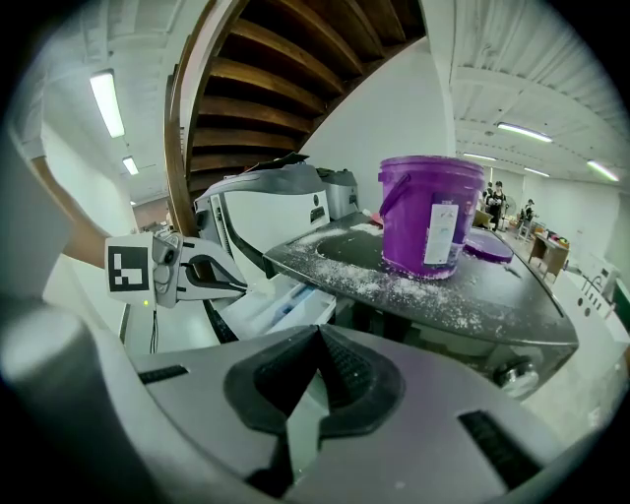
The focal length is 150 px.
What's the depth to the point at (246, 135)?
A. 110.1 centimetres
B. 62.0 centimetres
A. 110.1 centimetres
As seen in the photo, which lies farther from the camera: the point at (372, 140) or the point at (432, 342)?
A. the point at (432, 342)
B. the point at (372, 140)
B. the point at (372, 140)
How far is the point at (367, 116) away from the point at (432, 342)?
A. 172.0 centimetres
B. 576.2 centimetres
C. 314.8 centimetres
A. 172.0 centimetres
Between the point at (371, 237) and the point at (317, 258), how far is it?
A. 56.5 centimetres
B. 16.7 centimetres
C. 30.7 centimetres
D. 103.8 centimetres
B. 16.7 centimetres
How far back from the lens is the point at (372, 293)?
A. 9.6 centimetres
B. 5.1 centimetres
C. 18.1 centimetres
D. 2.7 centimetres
C. 18.1 centimetres
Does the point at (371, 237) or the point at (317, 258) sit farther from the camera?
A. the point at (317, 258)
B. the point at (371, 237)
B. the point at (371, 237)
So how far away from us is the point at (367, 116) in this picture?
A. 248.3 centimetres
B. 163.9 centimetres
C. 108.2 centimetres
C. 108.2 centimetres
